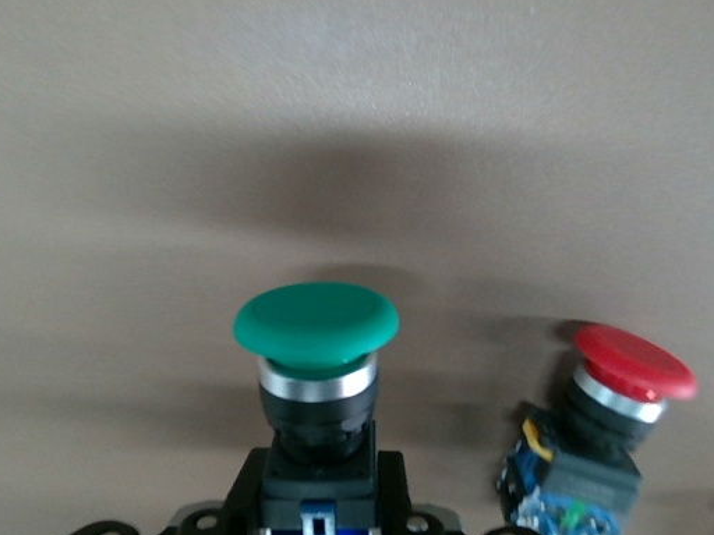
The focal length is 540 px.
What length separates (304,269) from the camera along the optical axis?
0.187m

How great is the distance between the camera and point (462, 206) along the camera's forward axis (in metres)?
0.181

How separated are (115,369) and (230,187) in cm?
8.2

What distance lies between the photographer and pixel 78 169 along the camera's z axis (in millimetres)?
181

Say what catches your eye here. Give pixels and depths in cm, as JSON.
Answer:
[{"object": "red-capped button", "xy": [626, 369], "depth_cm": 16.6}, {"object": "green cap", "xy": [315, 321], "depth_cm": 13.0}]

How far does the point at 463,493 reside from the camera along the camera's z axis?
207 millimetres

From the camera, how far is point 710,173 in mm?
176

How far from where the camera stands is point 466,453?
203mm

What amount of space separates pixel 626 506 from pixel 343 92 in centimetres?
16.5

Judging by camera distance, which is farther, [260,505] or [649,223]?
[649,223]

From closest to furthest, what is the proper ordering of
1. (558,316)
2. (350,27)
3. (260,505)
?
1. (260,505)
2. (350,27)
3. (558,316)

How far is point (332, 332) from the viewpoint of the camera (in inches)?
4.94

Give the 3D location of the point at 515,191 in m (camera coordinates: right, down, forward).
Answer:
(0.052, -0.025, 0.179)

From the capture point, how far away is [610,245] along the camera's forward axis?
0.598 feet

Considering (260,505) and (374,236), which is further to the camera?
(374,236)

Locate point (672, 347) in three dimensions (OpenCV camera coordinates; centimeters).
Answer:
(11.4, 2.9, 19.1)

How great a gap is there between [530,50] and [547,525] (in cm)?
15.7

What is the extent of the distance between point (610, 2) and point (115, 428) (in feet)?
0.738
